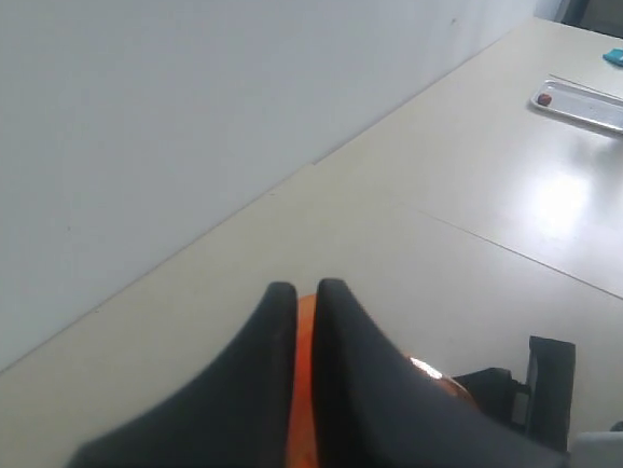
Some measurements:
- Depth estimate for the spot at pixel (412, 49), please. [centimetres] Roughly is fine.
= 81
- Which of the spot at pixel (157, 338) and the spot at pixel (77, 437) is at the greater distance from the camera?
= spot at pixel (157, 338)
- Compute the norm of the vector from the spot at pixel (585, 294) to the spot at pixel (157, 338). [centimetres] Roughly is fine.
= 42
- Depth ordering question: the spot at pixel (295, 135) in front of the spot at pixel (75, 345) relative to the camera? True or false?
= false
